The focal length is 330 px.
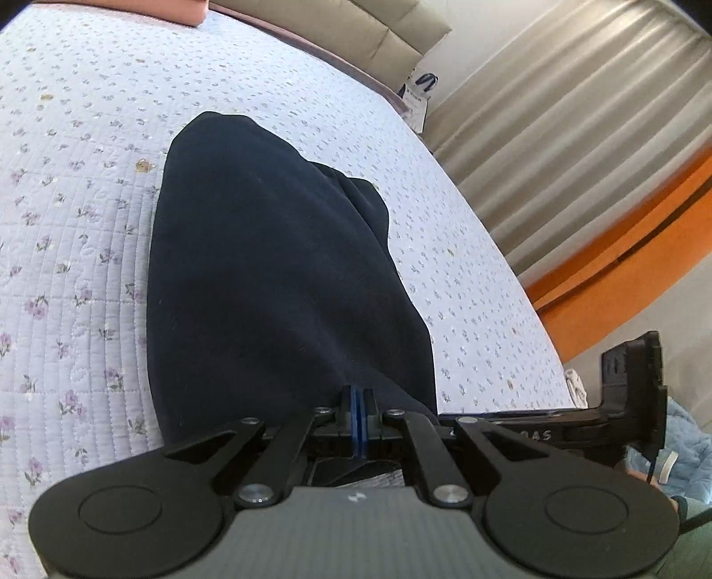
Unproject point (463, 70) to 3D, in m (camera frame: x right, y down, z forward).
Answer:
(0.716, -1.702, 1.720)

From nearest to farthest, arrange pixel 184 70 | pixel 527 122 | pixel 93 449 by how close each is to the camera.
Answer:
pixel 93 449
pixel 184 70
pixel 527 122

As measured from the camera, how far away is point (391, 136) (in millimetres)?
1033

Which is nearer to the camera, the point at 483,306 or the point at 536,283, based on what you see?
the point at 483,306

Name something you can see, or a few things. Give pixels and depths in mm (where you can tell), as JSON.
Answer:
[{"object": "beige headboard", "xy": [356, 31]}, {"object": "orange strip", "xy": [623, 249], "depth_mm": 1131}, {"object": "floral quilted bed", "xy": [80, 187]}, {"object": "dark navy garment", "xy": [275, 275]}]

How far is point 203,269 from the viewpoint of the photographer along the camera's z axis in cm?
15.9

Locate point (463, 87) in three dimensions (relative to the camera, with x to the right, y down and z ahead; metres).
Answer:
(0.712, -1.572, 1.780)

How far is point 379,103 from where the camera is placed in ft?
4.37

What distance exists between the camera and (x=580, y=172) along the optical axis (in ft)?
4.17

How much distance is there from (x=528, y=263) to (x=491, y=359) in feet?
3.98

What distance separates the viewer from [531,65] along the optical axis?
137.3 cm

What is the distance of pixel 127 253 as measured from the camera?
0.21 metres

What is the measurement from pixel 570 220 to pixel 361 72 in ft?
4.16

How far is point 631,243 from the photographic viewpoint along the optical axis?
1099mm

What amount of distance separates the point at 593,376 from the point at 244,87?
1628 millimetres

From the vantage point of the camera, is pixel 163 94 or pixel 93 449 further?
pixel 163 94

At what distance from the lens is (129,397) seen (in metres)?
0.17

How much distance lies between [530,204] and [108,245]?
1.77m
